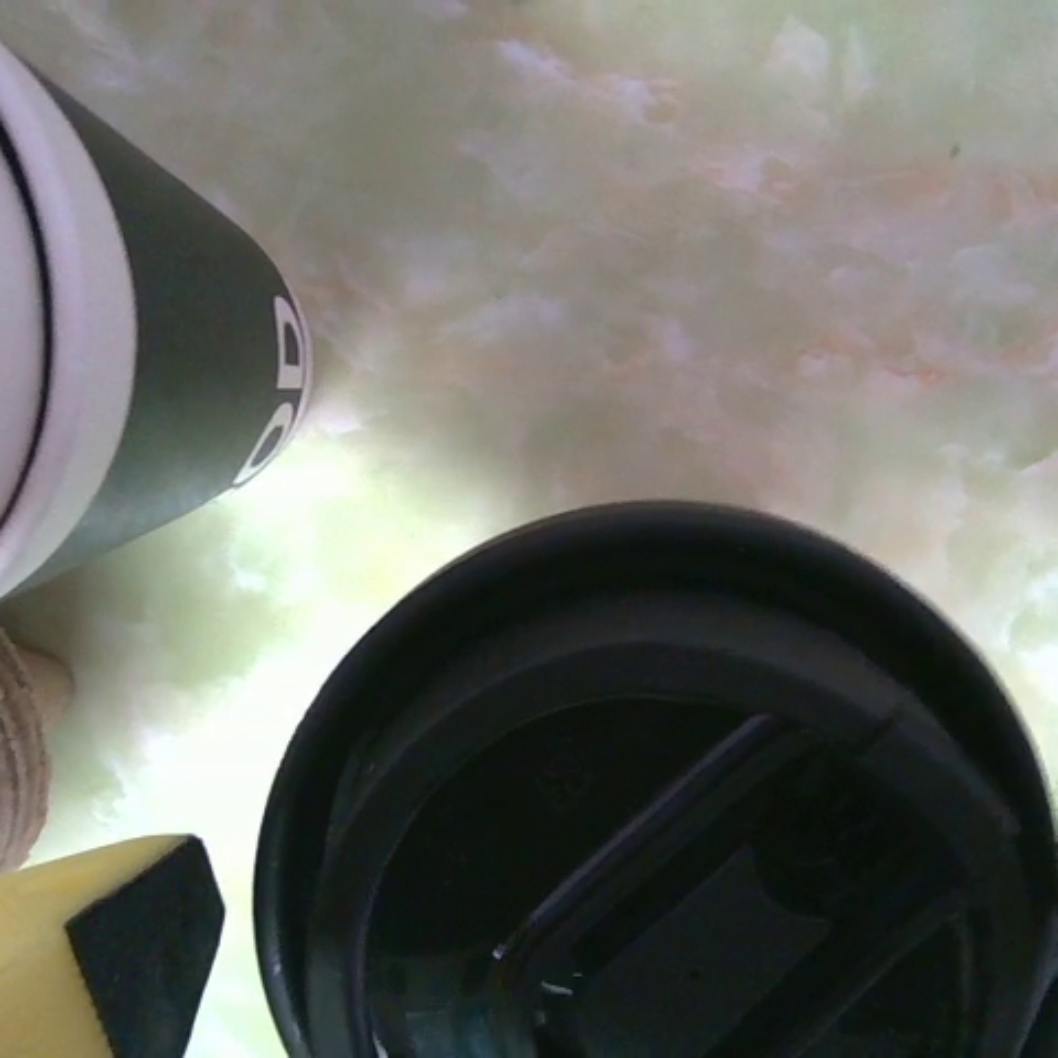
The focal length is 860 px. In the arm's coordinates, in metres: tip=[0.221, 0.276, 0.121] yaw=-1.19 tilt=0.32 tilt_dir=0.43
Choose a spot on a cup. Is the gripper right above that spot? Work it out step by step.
Cup: at (115, 358)
Spot straight below the gripper: (639, 866)
Offset right in the picture ≈ -0.058 m
Offset up in the picture ≈ 0.057 m
Picture right, in the arm's axes = (cos(yaw), sin(yaw)) = (cos(-1.19), sin(-1.19)) = (0.372, -0.928)
Picture up, in the arm's axes = (-sin(yaw), cos(yaw)) = (0.928, 0.372)
Move = offset right · picture right + offset up · picture up = -0.058 · (0.372, -0.928) + 0.057 · (0.928, 0.372) = (0.031, 0.075) m
New position = tip + move = (0.221, 0.276) + (0.031, 0.075) = (0.252, 0.351) m
Length of the move = √(0.031² + 0.075²) = 0.081 m
Lined up (within 0.02 m)? 0.081 ≥ 0.02, so no
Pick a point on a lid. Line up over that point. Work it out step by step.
Lid: at (664, 783)
Spot straight below the gripper: (639, 866)
Offset right in the picture ≈ 0.003 m
Offset up in the picture ≈ 0.013 m
Picture right, in the arm's axes = (cos(yaw), sin(yaw)) = (cos(-1.19), sin(-1.19)) = (0.372, -0.928)
Picture up, in the arm's axes = (-sin(yaw), cos(yaw)) = (0.928, 0.372)
Move = offset right · picture right + offset up · picture up = 0.003 · (0.372, -0.928) + 0.013 · (0.928, 0.372) = (0.013, 0.002) m
New position = tip + move = (0.221, 0.276) + (0.013, 0.002) = (0.234, 0.278) m
Length of the move = √(0.013² + 0.002²) = 0.013 m
Lined up before moving (within 0.02 m)? 0.013 < 0.02, so yes
